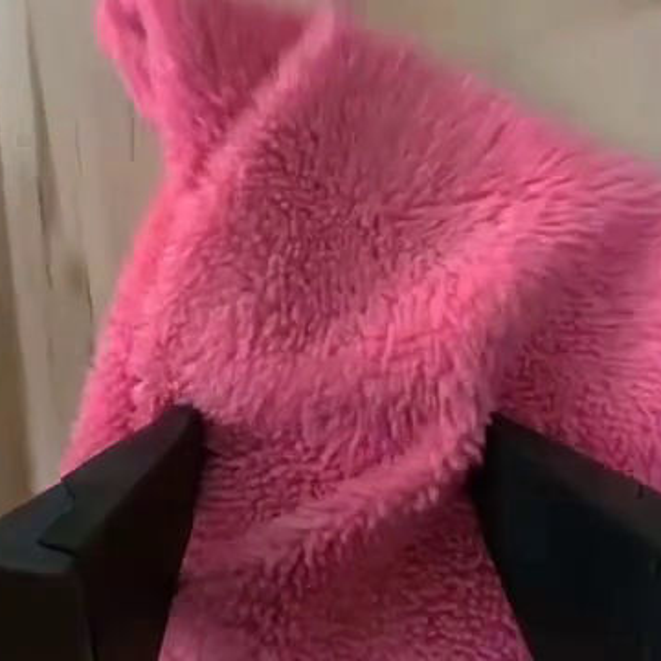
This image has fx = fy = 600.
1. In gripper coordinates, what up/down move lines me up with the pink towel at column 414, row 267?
2.9 centimeters up.
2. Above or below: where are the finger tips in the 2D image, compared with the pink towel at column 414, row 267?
Below.
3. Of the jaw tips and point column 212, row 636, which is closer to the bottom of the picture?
Point column 212, row 636.
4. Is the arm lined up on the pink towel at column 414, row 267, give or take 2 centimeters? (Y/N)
N.
